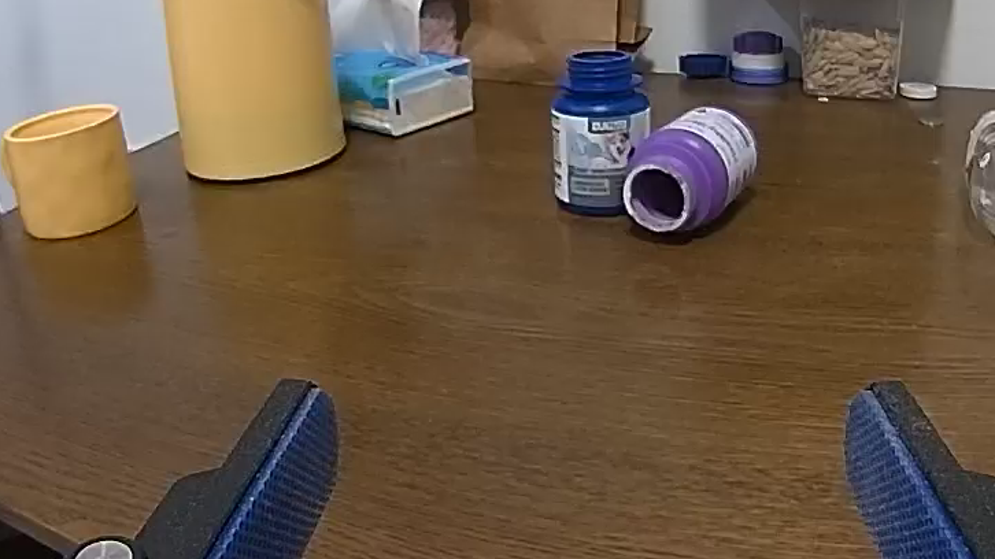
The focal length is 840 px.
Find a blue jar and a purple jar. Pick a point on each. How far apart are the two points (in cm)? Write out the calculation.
Blue jar: at (600, 114), depth ≈ 52.2 cm
Purple jar: at (691, 169), depth ≈ 48.3 cm
Offset across the image ≈ 6.2 cm
Depth offset = 52.2 - 48.3 = 3.9 cm
Straight-line distance = √(offset across the image² + depth offset²) = √(6.2² + 3.9²) = 7.3 cm
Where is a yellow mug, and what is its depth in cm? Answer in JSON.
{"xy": [67, 169], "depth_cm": 50.9}
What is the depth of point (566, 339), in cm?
39.6
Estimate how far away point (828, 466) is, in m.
0.293
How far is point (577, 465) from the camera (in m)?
0.303
